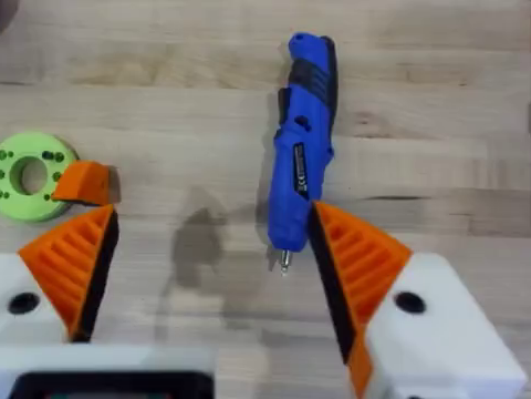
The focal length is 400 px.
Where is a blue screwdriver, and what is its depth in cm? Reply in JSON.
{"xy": [308, 95], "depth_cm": 36.8}
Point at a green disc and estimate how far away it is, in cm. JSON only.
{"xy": [30, 147], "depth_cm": 39.3}
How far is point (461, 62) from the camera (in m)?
0.401
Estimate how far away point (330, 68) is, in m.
0.373
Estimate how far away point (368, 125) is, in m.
0.399
